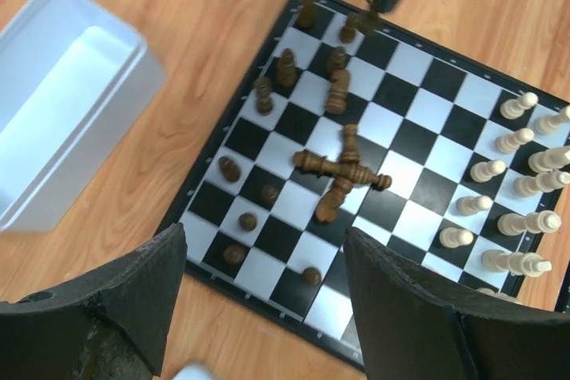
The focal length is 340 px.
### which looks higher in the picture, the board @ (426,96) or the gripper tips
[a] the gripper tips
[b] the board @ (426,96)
b

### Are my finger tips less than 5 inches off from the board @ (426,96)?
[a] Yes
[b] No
b

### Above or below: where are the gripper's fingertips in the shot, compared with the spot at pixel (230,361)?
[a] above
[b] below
a

